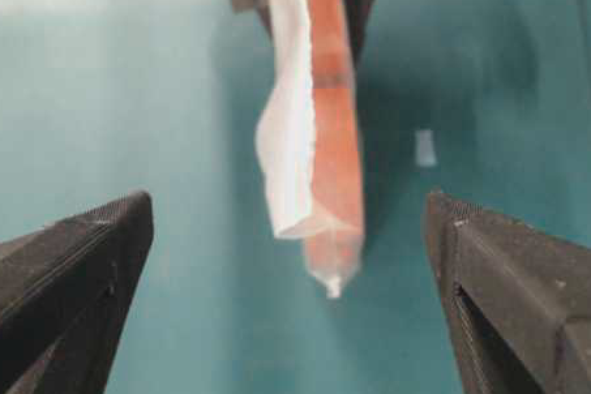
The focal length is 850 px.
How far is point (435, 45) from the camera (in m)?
0.439
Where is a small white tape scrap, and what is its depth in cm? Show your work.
Position in the image: (428, 146)
Opposite edges: (425, 129), (425, 167)
Apparent size = 167 − 129 = 38 px
Physical size ≈ 2.0 cm
Distance from the camera = focal length × physical size / apparent size = 850 × 2.0 / 38 = 44.7 cm
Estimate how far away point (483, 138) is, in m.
0.423
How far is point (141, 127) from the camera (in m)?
0.437
